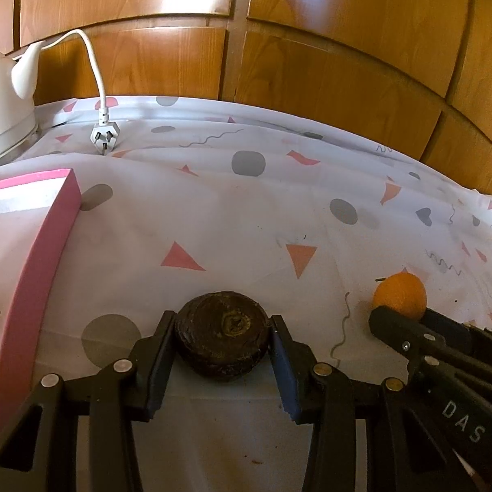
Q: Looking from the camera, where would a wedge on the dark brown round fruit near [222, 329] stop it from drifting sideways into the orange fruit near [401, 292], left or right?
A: Right.
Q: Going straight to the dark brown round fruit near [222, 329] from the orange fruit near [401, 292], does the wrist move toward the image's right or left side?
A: Left.
